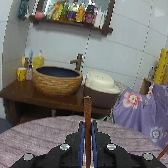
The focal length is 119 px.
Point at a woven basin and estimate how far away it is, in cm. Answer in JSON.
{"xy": [58, 80], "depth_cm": 69.6}
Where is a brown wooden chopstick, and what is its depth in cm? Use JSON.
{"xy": [87, 119], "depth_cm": 11.3}
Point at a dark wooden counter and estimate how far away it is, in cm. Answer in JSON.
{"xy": [34, 96], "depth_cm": 71.8}
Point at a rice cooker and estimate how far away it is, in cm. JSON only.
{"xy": [100, 88], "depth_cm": 68.3}
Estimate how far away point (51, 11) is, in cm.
79.7
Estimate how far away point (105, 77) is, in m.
0.774
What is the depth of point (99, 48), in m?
1.061
